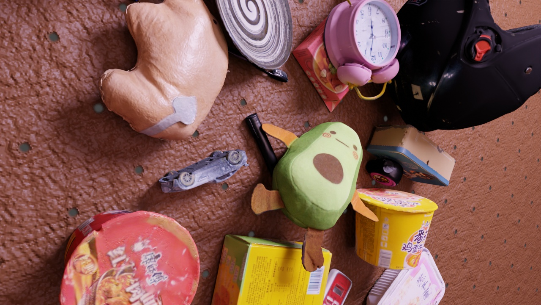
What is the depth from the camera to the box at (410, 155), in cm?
72.6
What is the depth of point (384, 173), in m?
0.693
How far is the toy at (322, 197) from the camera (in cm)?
57.4
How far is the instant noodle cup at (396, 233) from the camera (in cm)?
67.7
